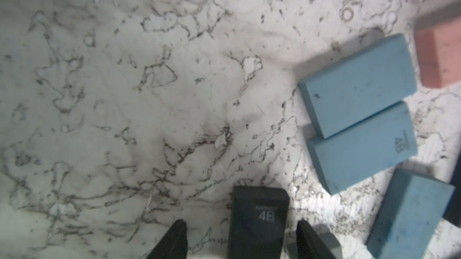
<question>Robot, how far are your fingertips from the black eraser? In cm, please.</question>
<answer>about 1.1 centimetres</answer>
